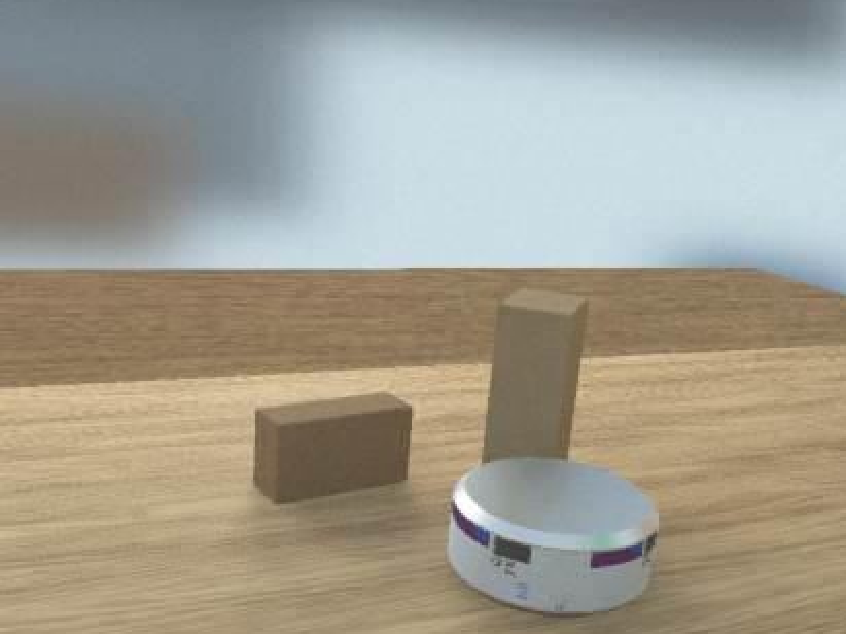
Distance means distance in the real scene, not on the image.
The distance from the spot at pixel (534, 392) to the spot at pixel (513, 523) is 9cm.
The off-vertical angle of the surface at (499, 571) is 0°.
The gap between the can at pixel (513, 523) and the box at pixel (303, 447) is 6cm.
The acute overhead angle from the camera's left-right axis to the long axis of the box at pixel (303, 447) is 33°.
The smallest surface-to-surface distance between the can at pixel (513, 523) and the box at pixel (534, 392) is 1cm.
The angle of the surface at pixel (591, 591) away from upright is 0°.
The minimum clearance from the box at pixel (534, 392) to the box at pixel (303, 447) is 4cm.
